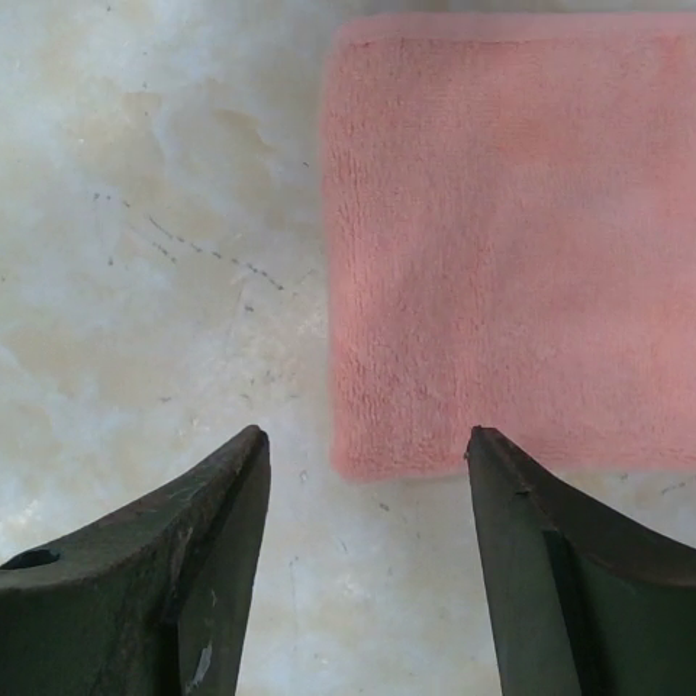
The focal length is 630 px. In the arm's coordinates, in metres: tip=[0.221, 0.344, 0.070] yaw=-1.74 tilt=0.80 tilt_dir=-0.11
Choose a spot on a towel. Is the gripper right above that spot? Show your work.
Towel: pixel (663, 206)
Where the gripper would land: (384, 404)
Error right in the image ≈ 0.085 m
Error up in the image ≈ 0.063 m
Image right, in the arm's axes = (cos(yaw), sin(yaw)) = (cos(-1.74), sin(-1.74)) = (-0.168, -0.986)
Image up, in the arm's axes = (-sin(yaw), cos(yaw)) = (0.986, -0.168)
Move = error right × image right + error up × image up = 0.085 × (-0.168, -0.986) + 0.063 × (0.986, -0.168) = (0.048, -0.094) m
New position = tip + move = (0.221, 0.344) + (0.048, -0.094) = (0.269, 0.250) m
Length of the move = √(0.048² + (-0.094)²) = 0.106 m
Lined up (within 0.02 m)? 0.106 ≥ 0.02, so no
